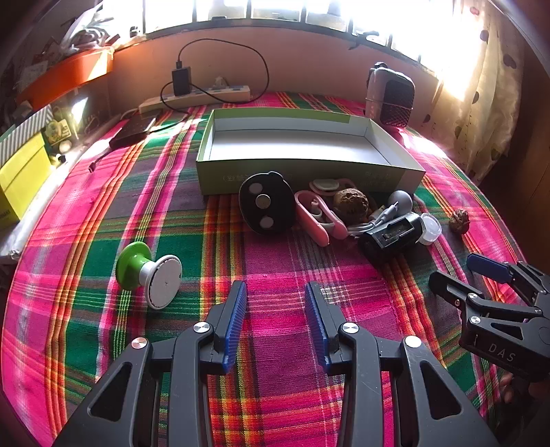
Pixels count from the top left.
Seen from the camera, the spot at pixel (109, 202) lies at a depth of 171 mm.
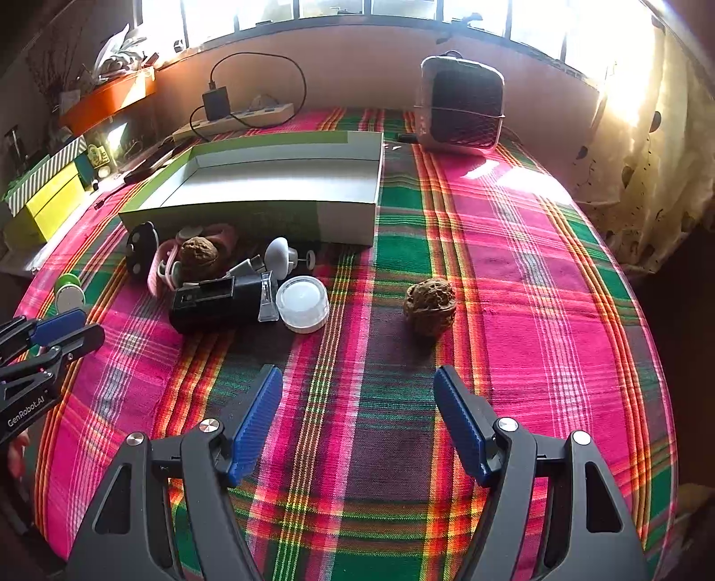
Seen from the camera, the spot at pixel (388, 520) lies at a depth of 88 mm.
